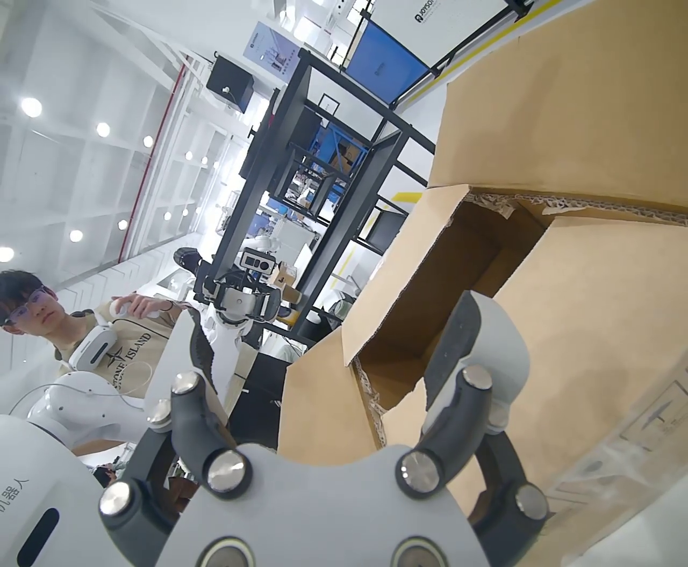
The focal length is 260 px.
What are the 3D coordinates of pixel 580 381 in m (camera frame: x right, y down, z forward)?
(0.117, 0.047, 0.116)

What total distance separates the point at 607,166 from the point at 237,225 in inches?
32.83

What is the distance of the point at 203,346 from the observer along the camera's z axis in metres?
0.098

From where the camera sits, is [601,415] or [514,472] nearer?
[514,472]

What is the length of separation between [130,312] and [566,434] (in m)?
1.019

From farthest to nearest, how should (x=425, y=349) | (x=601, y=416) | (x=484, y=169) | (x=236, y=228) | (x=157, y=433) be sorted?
(x=236, y=228), (x=425, y=349), (x=484, y=169), (x=601, y=416), (x=157, y=433)

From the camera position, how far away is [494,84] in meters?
0.213

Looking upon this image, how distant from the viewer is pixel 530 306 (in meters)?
0.155

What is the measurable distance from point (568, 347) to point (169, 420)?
174mm

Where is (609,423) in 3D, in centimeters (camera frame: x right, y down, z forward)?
(12.0, 6.1, 10.2)

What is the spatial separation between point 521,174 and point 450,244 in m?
0.177

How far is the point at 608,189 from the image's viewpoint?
5.10 inches

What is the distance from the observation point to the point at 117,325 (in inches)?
31.03

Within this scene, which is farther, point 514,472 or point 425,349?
point 425,349

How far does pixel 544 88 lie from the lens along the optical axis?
164mm

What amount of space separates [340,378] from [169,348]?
0.812 ft

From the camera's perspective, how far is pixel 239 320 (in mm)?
517

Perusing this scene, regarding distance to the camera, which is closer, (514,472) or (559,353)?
(514,472)

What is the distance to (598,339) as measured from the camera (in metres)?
0.114

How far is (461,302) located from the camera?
0.096 metres

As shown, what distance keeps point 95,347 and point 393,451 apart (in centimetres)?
94.7

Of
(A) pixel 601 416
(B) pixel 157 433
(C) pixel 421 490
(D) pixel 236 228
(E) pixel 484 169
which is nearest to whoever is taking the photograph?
(C) pixel 421 490

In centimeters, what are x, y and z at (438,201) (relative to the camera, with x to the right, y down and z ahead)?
(12.1, -9.3, 29.5)
